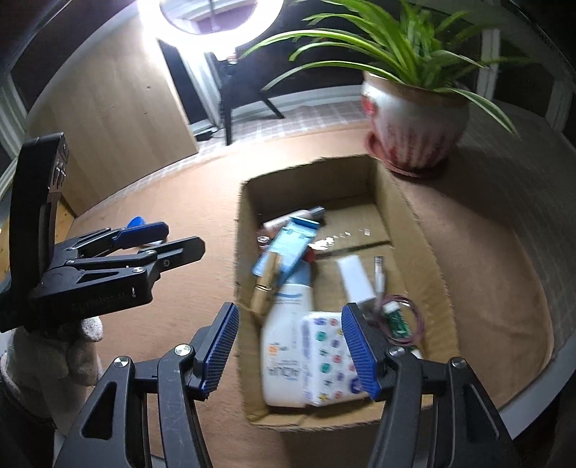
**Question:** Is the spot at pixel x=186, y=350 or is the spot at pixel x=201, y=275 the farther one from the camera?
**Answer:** the spot at pixel x=201, y=275

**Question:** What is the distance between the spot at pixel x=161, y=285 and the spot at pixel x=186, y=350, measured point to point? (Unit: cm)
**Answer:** 25.7 cm

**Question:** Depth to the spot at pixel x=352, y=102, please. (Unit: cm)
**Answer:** 45.6 cm

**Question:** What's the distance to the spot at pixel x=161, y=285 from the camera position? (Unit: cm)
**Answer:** 28.3 cm

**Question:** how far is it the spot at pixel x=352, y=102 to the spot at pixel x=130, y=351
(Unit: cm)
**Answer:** 68.6 cm

